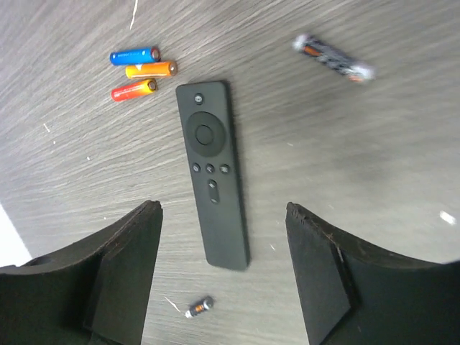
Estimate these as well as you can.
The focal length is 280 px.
Query: Let me check the distance from the remote located at (203, 102) to the red battery located at (142, 88). (in mm) Roughly is fine.
Result: Looks like 54 mm.
Query: Quick question, how long is the remote located at (203, 102), in mm? Roughly is fine.
Result: I'd guess 151 mm.
Query: Tell me the distance from the camera to the remote located at (203, 102). (in mm) Roughly is fine.
Result: Close to 193 mm.
